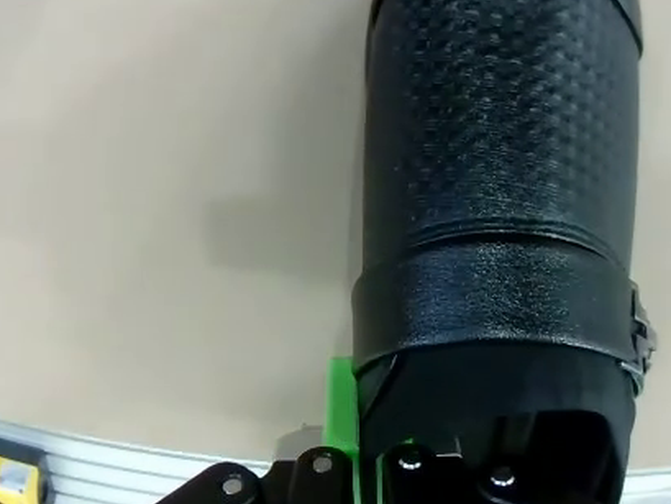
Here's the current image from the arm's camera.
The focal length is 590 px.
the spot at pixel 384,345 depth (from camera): 11.6 centimeters
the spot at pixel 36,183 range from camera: 20.5 centimeters
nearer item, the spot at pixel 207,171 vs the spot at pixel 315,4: the spot at pixel 315,4
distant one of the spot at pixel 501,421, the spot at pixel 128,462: the spot at pixel 128,462
